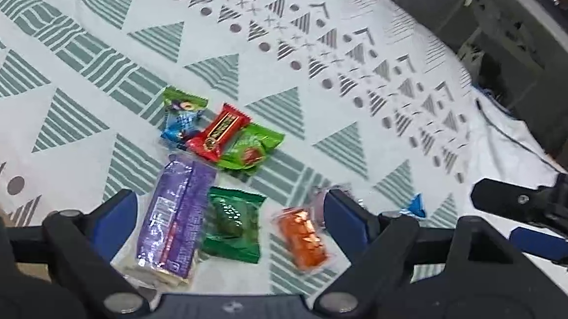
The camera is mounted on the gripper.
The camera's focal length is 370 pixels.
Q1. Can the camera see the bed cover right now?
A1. yep

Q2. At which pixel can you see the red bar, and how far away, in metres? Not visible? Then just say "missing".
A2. (219, 131), 0.348 m

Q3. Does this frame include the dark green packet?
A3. yep

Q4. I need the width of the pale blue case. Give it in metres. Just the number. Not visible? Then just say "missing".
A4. missing

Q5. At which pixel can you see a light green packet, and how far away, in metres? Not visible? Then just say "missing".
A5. (249, 148), 0.339 m

